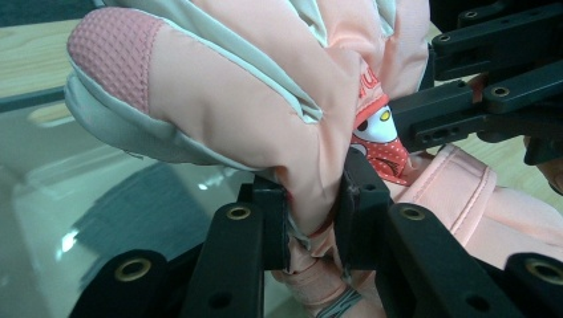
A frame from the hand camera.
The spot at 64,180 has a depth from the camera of 26.7 centimeters.
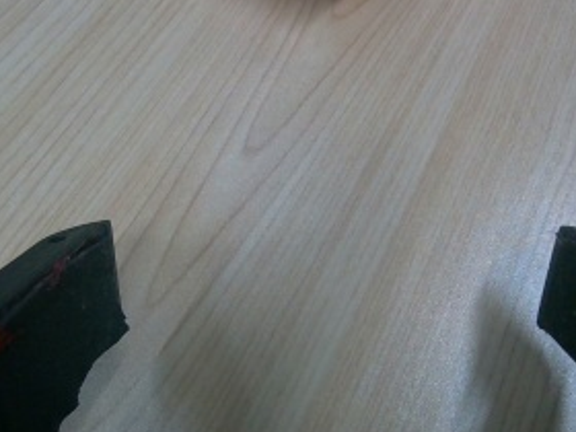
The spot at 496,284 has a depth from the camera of 10.7 centimeters.
